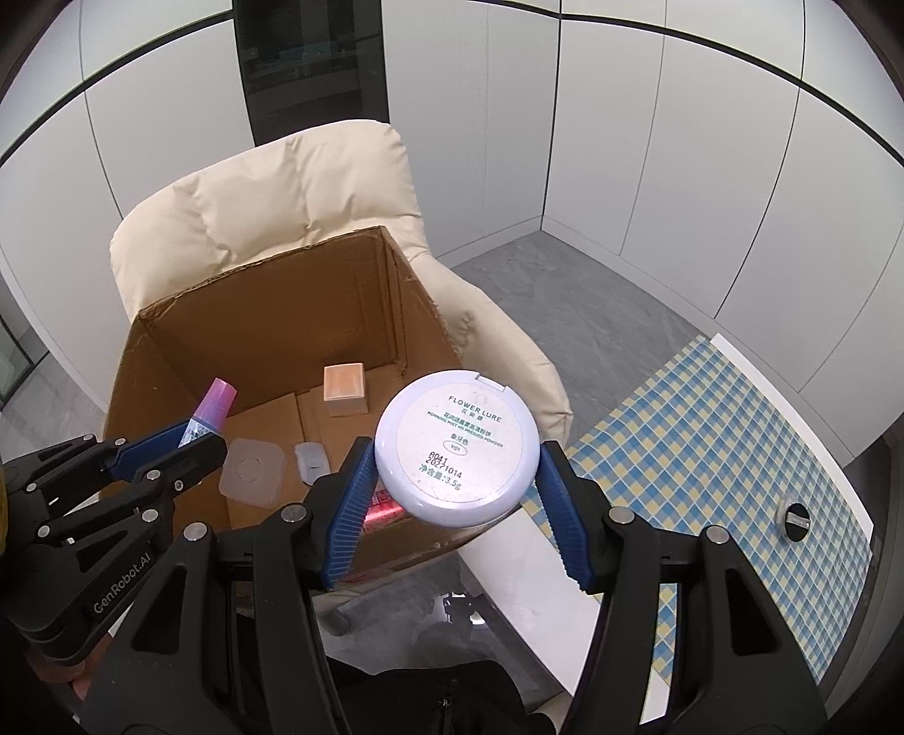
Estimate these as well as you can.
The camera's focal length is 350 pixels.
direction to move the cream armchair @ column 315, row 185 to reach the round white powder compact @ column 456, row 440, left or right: right
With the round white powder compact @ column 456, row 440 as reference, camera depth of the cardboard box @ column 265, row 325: farther.
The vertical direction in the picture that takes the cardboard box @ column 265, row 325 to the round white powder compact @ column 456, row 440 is down.
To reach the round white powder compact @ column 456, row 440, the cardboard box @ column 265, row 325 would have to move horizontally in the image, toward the right.
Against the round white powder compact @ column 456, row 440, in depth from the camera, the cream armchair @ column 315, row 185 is farther.
